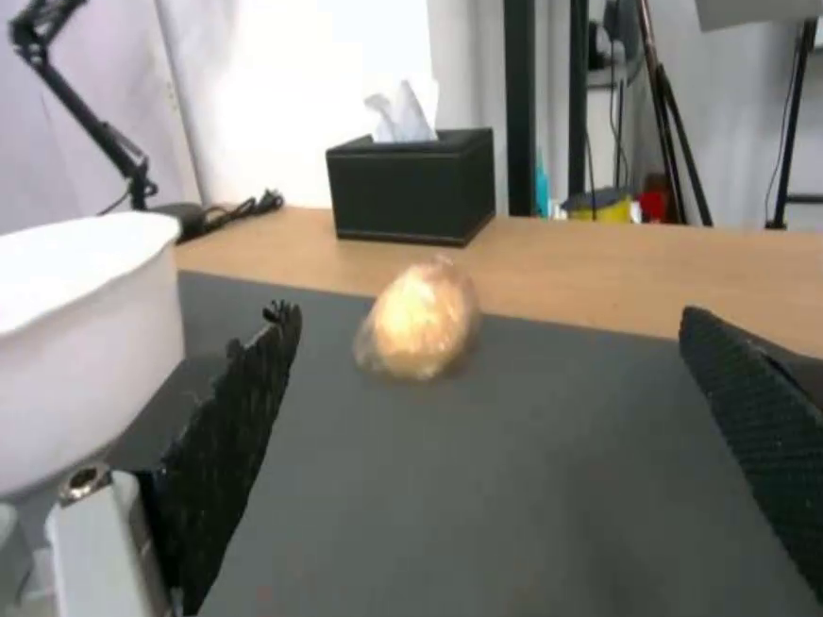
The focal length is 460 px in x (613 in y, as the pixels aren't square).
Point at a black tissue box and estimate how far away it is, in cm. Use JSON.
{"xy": [423, 192], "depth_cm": 57.7}
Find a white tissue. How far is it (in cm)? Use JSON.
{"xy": [407, 117], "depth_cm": 60.6}
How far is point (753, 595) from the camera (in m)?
0.211
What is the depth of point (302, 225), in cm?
73.9
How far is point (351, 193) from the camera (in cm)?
62.6
